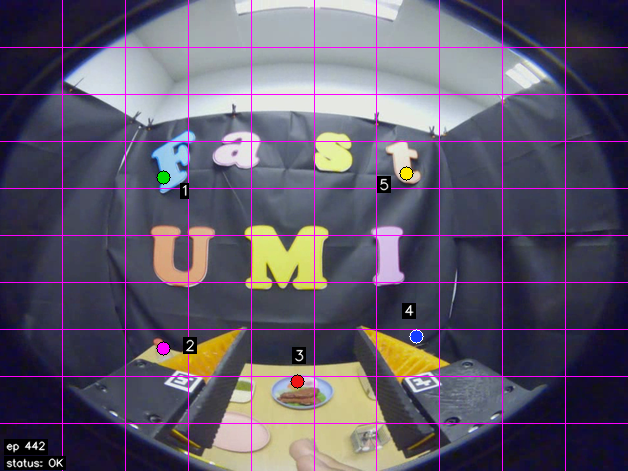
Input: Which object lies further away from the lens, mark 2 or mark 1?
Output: My answer is mark 1.
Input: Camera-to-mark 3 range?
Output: Depth: 57.3 cm.
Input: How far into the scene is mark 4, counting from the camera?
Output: 85.9 cm, roughly.
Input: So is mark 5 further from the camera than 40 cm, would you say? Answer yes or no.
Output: yes
